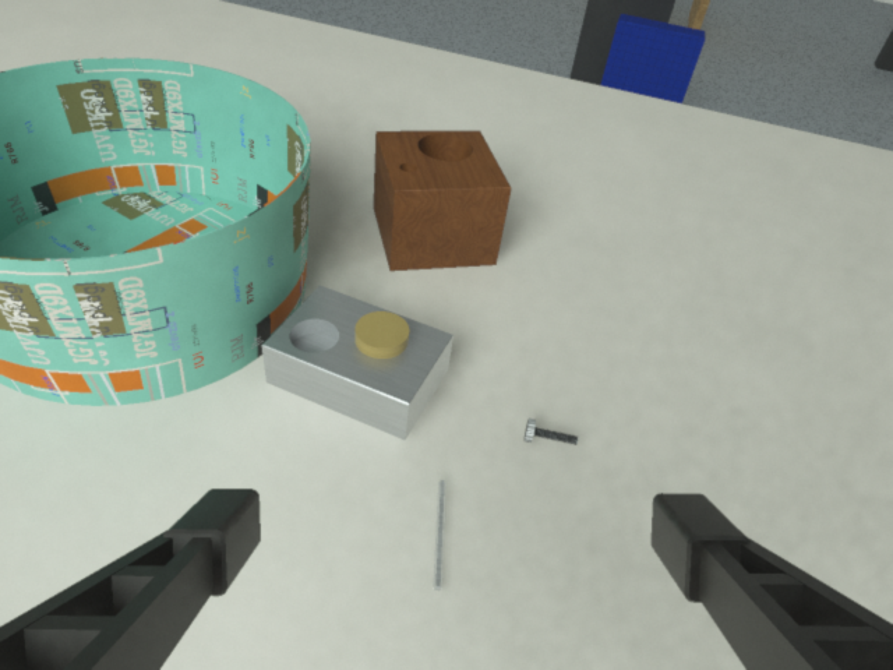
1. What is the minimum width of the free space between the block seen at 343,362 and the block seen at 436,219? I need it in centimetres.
6
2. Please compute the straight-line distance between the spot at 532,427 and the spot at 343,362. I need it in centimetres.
10
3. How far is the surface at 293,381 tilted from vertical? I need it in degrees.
0
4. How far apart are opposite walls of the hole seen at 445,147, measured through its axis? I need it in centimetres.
4
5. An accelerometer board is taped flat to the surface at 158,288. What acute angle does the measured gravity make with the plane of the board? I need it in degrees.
3
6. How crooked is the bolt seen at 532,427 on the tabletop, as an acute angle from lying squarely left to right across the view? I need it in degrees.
11
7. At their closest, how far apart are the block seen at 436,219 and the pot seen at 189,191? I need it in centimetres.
5
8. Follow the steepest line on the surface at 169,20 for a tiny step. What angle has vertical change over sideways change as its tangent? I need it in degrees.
0
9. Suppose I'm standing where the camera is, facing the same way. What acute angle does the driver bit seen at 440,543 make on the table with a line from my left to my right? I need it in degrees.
88
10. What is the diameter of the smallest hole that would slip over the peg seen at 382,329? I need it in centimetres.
3
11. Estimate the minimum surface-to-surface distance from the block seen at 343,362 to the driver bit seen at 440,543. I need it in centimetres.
3
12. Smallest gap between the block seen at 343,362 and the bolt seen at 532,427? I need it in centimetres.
5
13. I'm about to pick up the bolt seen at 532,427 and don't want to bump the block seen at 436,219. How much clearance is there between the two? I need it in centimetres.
13
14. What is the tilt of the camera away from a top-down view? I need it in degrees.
47
